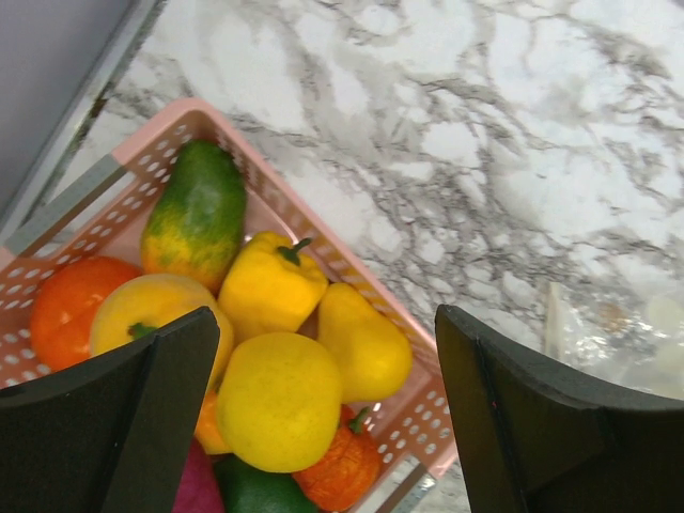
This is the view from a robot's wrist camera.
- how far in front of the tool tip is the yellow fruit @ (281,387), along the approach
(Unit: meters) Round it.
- 0.01 m.
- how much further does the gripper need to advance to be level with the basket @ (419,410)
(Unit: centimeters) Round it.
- 4 cm in the pointing direction.
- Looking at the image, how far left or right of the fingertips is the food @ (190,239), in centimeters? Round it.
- Just about 10 cm to the left.
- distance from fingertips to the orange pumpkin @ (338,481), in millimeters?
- 181 mm away.
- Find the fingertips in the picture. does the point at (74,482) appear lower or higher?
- In the picture, the point at (74,482) appears lower than the fingertips.
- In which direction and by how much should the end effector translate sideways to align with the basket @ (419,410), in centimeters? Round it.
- It's 7 cm to the right.
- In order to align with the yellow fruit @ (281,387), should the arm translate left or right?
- For the yellow fruit @ (281,387), it's left.
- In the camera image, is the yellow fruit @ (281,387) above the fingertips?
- No.
